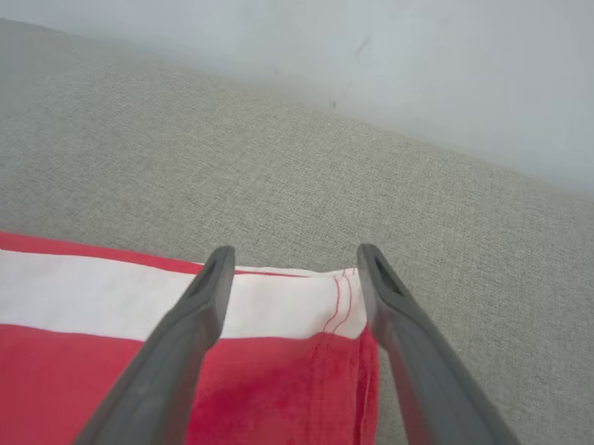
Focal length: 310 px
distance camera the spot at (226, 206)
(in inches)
8.4 in

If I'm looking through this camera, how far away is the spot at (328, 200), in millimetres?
218 mm

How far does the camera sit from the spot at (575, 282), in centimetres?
18.3 cm

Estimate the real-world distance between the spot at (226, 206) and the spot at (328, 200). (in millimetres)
70 mm

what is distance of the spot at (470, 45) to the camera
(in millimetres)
321 mm

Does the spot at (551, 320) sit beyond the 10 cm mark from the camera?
Yes

